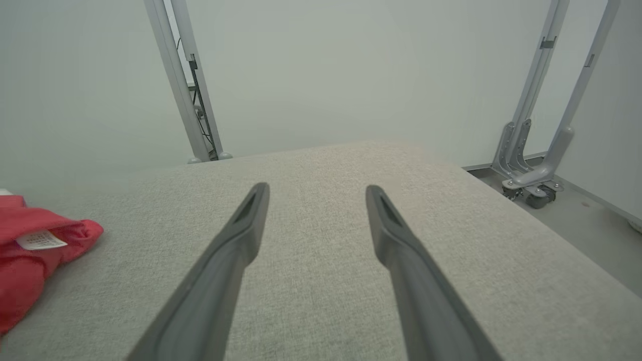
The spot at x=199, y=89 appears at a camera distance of 60 cm.
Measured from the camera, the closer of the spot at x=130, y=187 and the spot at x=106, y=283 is the spot at x=106, y=283.
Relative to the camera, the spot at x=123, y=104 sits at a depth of 57 cm.
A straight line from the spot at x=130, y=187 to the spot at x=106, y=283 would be 17 cm long.
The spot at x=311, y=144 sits 73 cm from the camera.
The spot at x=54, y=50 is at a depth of 49 cm.
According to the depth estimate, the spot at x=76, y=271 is 20 cm from the camera.
